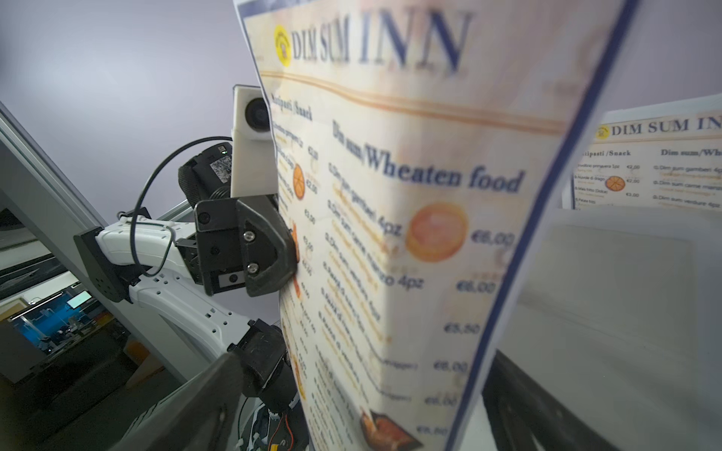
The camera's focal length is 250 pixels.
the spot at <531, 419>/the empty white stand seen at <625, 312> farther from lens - The empty white stand seen at <625, 312>.
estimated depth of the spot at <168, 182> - 0.630 metres.
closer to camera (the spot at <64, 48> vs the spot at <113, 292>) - The spot at <113, 292>.
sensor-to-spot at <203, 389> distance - 0.075 metres.
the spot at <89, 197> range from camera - 0.601 metres.
